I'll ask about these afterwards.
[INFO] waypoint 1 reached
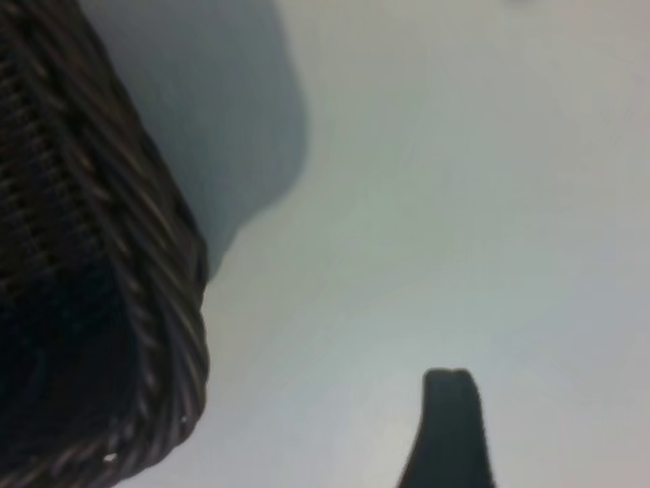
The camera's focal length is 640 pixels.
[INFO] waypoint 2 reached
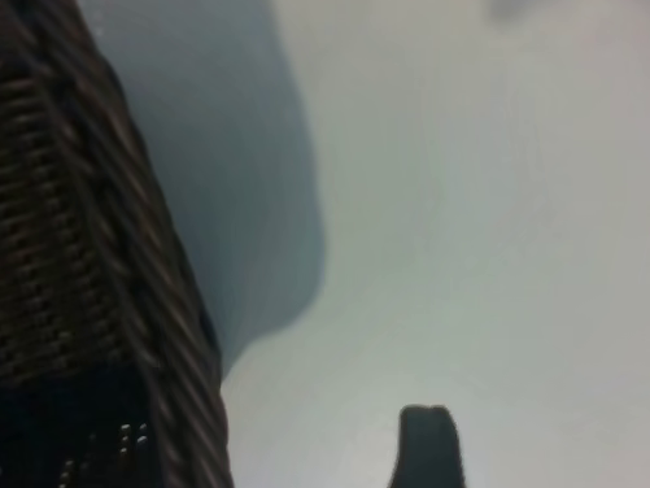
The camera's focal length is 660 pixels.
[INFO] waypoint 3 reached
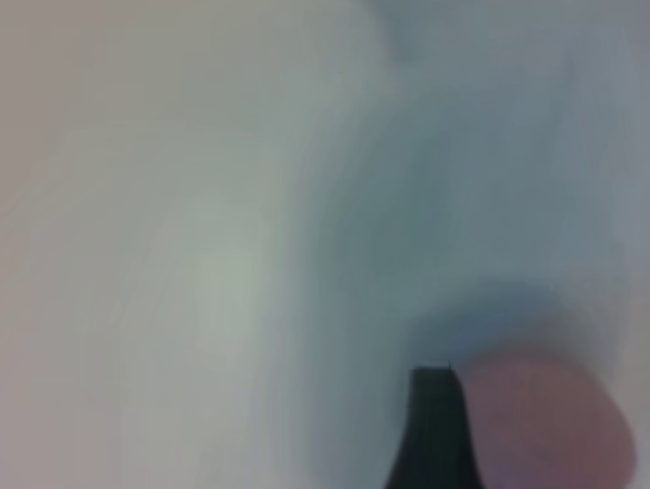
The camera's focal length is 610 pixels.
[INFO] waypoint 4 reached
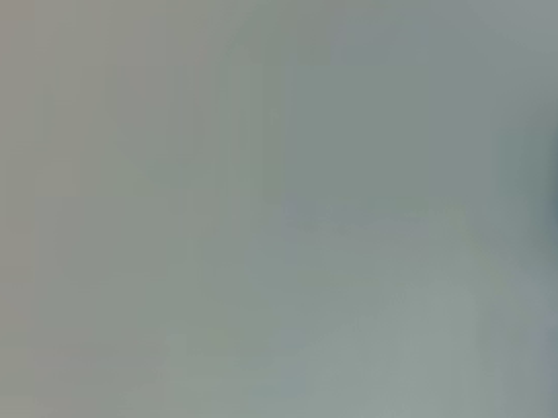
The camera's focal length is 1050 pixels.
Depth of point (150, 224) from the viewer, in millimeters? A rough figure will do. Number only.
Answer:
237
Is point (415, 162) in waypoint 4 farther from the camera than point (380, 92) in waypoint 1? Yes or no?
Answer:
No
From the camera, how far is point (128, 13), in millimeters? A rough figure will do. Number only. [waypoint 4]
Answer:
228
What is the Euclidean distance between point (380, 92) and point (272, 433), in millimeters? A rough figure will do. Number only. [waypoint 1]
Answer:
160
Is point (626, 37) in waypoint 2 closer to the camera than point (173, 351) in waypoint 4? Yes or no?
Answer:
Yes
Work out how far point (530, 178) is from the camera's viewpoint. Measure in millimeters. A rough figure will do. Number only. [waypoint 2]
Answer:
210
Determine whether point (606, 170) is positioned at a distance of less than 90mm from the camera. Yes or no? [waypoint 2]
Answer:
No
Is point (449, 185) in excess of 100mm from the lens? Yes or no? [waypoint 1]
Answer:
Yes
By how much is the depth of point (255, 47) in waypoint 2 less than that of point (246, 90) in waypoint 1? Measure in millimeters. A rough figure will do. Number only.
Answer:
52
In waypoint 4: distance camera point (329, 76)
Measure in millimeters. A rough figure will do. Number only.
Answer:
224
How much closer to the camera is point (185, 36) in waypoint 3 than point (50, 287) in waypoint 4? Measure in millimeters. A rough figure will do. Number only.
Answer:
45
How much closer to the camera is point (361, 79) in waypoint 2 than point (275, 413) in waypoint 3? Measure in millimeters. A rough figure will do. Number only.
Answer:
33
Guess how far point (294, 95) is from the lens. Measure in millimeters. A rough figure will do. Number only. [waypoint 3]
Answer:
212
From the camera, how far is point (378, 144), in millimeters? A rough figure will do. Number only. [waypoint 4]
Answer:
224
